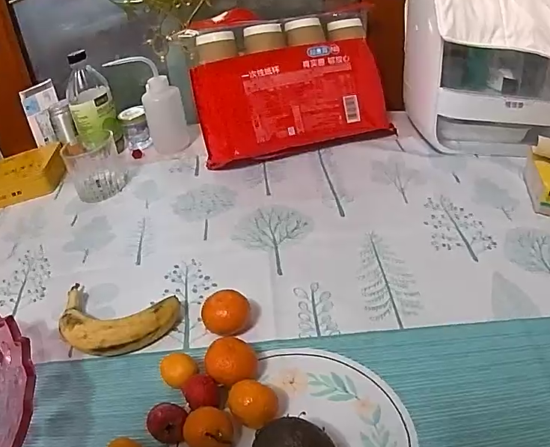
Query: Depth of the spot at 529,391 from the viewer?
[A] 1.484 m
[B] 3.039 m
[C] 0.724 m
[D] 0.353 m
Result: D
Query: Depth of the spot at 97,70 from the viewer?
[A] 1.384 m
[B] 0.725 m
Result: B
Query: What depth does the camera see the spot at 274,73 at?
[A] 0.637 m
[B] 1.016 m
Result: A
